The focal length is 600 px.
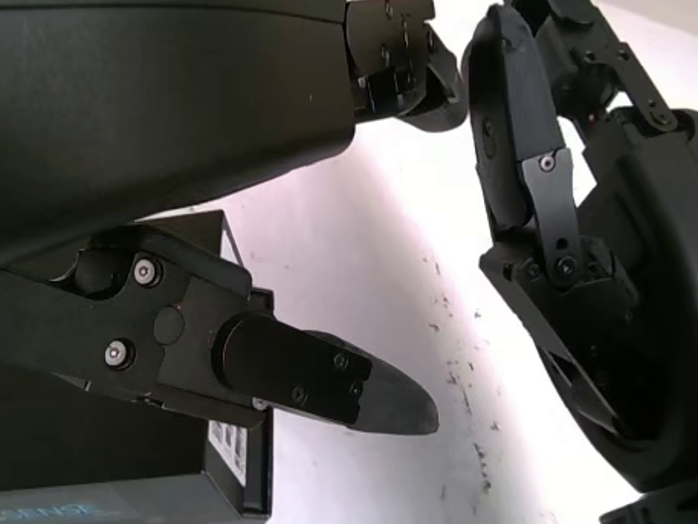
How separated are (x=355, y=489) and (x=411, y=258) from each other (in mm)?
129

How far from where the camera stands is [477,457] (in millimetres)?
261

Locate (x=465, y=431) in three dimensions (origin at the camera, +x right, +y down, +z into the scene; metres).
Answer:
(0.051, 0.075, 0.267)

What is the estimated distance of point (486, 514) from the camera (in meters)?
0.245

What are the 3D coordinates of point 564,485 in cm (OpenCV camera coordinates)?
(9.5, 9.9, 27.0)

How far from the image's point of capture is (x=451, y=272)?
322mm

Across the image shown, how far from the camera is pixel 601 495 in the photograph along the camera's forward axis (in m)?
0.274

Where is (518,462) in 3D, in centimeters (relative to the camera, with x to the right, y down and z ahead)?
(7.5, 8.9, 26.8)

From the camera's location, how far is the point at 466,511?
0.243 metres

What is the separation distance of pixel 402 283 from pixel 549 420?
9.5 centimetres

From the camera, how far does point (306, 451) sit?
230 millimetres

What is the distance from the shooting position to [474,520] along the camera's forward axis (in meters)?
0.242

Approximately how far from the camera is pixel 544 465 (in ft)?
0.895

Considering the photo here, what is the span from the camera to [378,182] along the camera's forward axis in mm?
345
